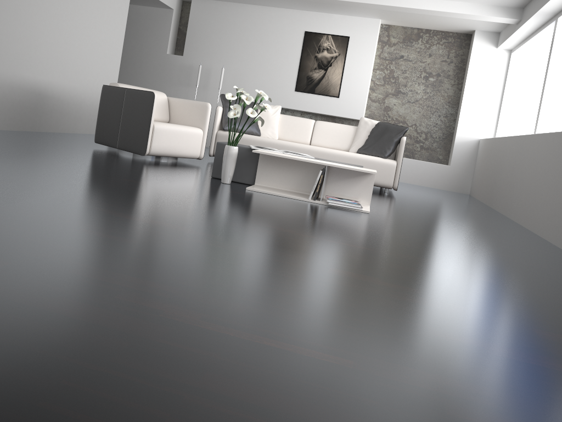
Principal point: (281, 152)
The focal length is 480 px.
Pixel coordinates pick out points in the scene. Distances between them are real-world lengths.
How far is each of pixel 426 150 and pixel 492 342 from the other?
669cm

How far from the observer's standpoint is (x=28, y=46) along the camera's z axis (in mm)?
5368

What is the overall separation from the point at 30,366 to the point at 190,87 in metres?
7.77

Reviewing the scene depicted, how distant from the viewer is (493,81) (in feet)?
24.1

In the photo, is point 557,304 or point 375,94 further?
point 375,94

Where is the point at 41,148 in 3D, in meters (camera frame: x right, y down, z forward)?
(-2.10, -0.04, 4.24)

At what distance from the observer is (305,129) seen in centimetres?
614

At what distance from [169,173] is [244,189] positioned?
674 millimetres

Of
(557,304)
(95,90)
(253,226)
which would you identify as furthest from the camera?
(95,90)

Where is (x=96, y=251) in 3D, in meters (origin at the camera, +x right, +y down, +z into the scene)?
(-0.63, 0.34, 1.64)

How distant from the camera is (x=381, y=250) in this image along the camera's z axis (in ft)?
7.91

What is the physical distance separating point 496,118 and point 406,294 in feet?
20.9

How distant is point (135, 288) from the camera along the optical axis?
1376mm

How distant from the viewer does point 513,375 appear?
48.0 inches

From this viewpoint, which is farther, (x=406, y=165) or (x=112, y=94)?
(x=406, y=165)

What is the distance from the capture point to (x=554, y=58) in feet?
17.3

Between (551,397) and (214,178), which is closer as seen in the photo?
(551,397)

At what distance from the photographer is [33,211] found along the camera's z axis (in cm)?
204

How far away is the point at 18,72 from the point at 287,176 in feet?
11.1

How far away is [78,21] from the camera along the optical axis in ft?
20.0

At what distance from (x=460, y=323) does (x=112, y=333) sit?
3.49 feet

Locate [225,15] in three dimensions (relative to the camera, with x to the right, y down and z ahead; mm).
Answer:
(-945, -2349, 8278)

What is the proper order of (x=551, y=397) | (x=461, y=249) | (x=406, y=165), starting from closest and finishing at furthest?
(x=551, y=397) < (x=461, y=249) < (x=406, y=165)
